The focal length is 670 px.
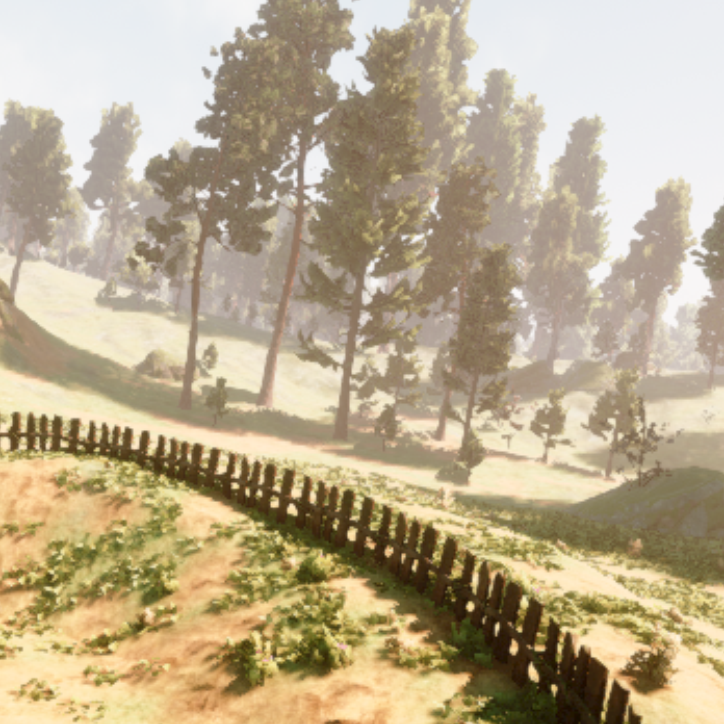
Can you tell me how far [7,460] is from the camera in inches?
680

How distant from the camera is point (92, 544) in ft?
48.2

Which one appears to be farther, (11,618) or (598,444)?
(598,444)

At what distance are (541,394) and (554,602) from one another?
74.3m

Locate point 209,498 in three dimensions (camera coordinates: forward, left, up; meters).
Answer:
(16.71, 4.04, -3.57)

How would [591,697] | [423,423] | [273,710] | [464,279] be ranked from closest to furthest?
[591,697], [273,710], [464,279], [423,423]

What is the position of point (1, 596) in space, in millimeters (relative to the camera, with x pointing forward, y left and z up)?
(13421, 8090, -5253)

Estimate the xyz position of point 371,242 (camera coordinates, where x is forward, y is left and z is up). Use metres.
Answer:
(50.75, -0.22, 8.67)

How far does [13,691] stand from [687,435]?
70.9 metres

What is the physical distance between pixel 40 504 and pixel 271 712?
9.29 meters

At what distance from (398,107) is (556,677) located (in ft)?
169

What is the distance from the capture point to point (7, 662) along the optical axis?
10768 mm

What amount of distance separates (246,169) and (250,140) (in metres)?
2.86

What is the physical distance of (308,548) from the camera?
14.5 m

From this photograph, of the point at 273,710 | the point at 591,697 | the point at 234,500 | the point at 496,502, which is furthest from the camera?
the point at 496,502

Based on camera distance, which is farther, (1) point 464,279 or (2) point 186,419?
(1) point 464,279

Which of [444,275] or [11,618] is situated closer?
[11,618]

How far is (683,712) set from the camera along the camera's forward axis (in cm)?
988

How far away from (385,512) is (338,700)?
4.79 m

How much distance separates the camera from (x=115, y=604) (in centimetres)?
1331

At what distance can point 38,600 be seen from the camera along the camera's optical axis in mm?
13437

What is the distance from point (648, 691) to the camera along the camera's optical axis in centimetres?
1031

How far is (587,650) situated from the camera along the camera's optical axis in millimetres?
8846
